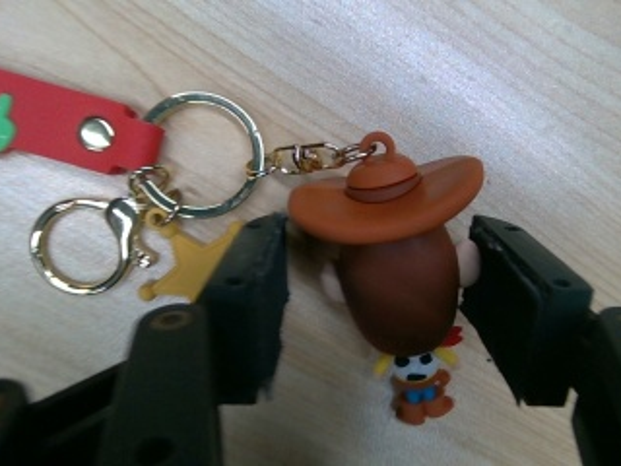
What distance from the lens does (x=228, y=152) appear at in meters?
0.105

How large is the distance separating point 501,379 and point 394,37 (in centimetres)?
9.8

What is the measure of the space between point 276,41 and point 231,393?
80 mm

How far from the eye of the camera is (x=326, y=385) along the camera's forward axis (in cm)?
11.4

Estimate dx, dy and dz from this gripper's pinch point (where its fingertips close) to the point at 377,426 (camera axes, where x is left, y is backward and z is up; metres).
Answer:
(-0.001, -0.005, -0.045)

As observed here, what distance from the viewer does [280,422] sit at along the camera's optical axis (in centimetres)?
11.5

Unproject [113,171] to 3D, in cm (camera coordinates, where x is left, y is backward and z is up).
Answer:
(4.5, -10.1, 1.4)

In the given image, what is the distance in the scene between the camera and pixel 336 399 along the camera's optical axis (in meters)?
0.114

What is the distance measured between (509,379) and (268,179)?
0.229 ft

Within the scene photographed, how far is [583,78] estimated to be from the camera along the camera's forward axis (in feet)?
0.352

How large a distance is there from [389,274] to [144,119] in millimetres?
67

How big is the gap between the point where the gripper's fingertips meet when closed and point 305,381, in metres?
0.036

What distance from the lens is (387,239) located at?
0.225 ft

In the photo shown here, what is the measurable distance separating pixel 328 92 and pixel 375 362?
0.072m

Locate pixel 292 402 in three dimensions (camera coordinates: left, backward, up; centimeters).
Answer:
(0.5, -11.4, -4.6)

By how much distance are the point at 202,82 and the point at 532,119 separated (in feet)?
0.280

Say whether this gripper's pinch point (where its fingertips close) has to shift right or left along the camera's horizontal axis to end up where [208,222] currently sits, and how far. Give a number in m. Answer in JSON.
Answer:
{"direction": "left", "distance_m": 0.043}

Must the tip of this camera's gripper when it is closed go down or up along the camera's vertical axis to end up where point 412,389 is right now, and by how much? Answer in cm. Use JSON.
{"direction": "down", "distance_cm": 3.3}

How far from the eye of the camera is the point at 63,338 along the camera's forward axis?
109mm

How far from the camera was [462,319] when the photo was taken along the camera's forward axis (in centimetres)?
11.4

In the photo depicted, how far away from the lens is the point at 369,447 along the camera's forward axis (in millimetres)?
116

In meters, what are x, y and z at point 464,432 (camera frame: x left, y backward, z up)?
(-0.045, -0.118, -0.058)
